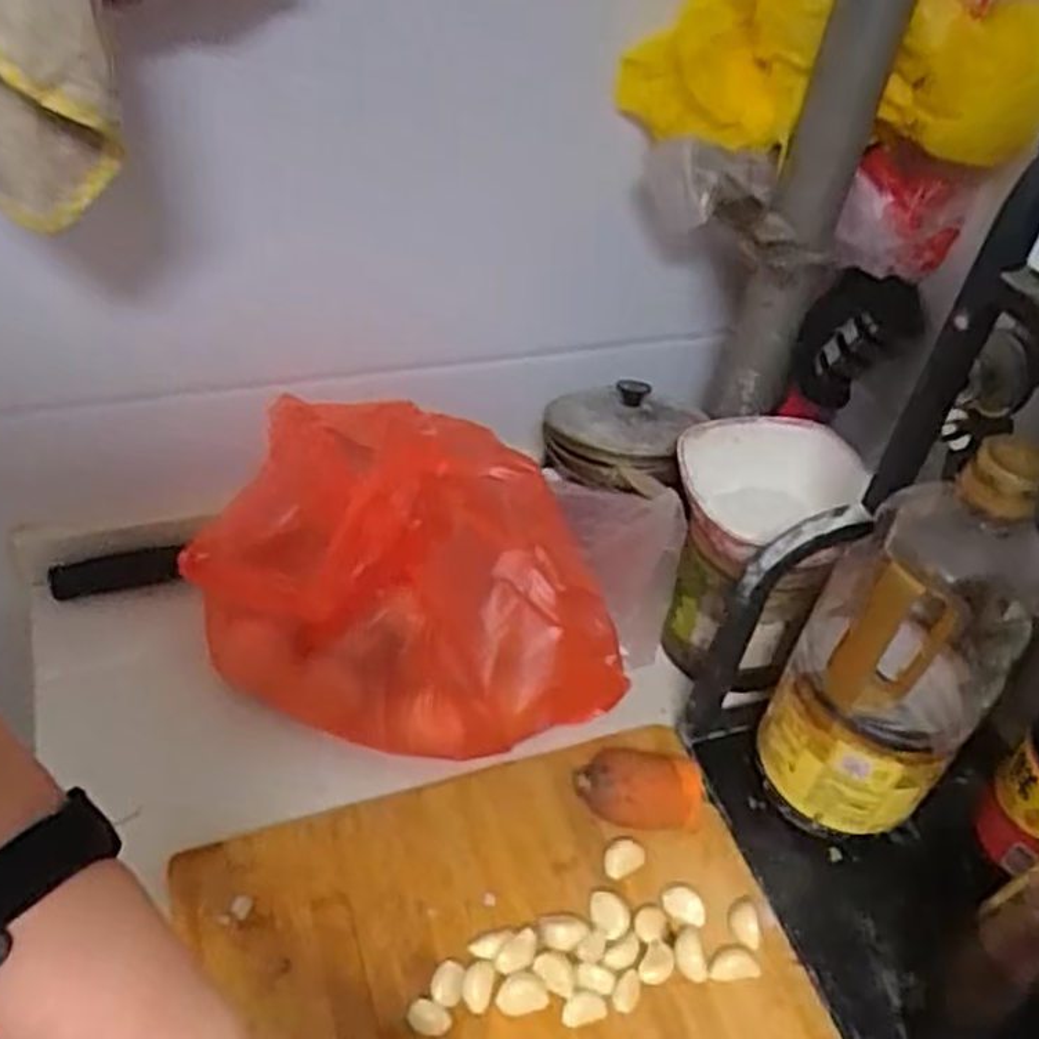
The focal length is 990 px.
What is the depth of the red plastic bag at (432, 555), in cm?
63.3
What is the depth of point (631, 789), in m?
0.571
